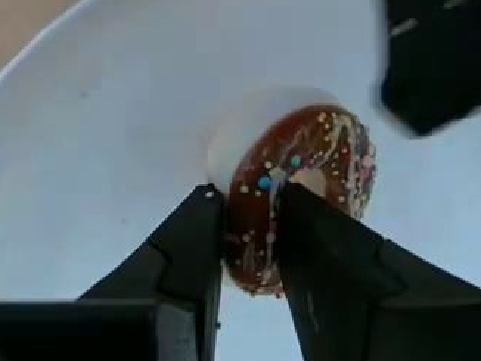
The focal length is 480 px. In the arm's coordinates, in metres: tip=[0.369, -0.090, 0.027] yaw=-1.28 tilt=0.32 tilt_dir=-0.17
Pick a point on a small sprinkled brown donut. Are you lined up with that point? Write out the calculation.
Small sprinkled brown donut: pixel (306, 142)
Spot straight below the gripper: (244, 193)
Offset right in the picture ≈ 0.012 m
Offset up in the picture ≈ 0.012 m
Picture right, in the arm's axes = (cos(yaw), sin(yaw)) = (cos(-1.28), sin(-1.28)) = (0.287, -0.958)
Picture up, in the arm's axes = (-sin(yaw), cos(yaw)) = (0.958, 0.287)
Move = offset right × picture right + offset up × picture up = 0.012 × (0.287, -0.958) + 0.012 × (0.958, 0.287) = (0.015, -0.008) m
New position = tip + move = (0.369, -0.090) + (0.015, -0.008) = (0.384, -0.098) m
Length of the move = √(0.015² + (-0.008)²) = 0.017 m
Lined up (within 0.02 m)? 0.017 < 0.02, so yes
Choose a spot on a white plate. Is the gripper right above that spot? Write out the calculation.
White plate: pixel (64, 136)
Spot straight below the gripper: (244, 193)
Offset right in the picture ≈ -0.044 m
Offset up in the picture ≈ 0.011 m
Picture right, in the arm's axes = (cos(yaw), sin(yaw)) = (cos(-1.28), sin(-1.28)) = (0.287, -0.958)
Picture up, in the arm's axes = (-sin(yaw), cos(yaw)) = (0.958, 0.287)
Move = offset right × picture right + offset up × picture up = -0.044 × (0.287, -0.958) + 0.011 × (0.958, 0.287) = (-0.002, 0.045) m
New position = tip + move = (0.369, -0.090) + (-0.002, 0.045) = (0.367, -0.045) m
Length of the move = √((-0.002)² + 0.045²) = 0.045 m
Lined up (within 0.02 m)? 0.045 ≥ 0.02, so no
